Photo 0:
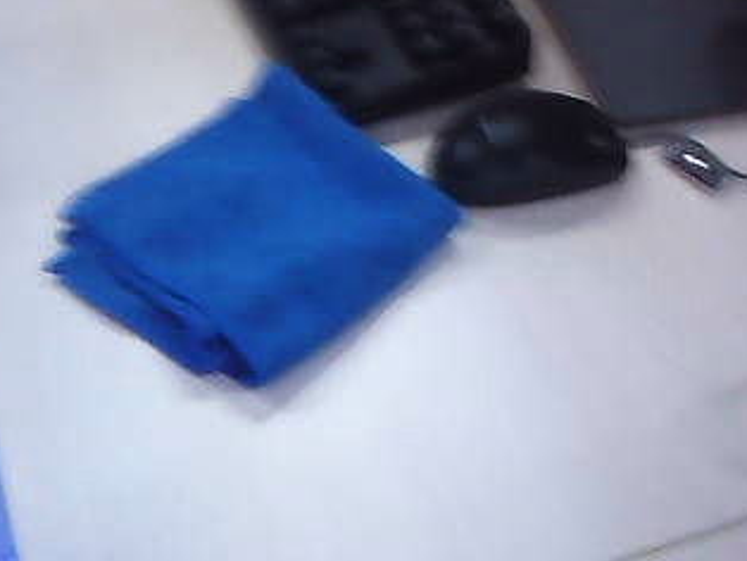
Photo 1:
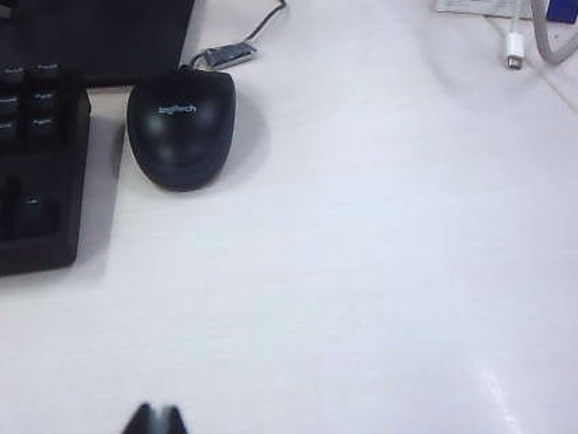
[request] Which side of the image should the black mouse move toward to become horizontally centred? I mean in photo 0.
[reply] Left
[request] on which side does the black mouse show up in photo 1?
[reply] Left
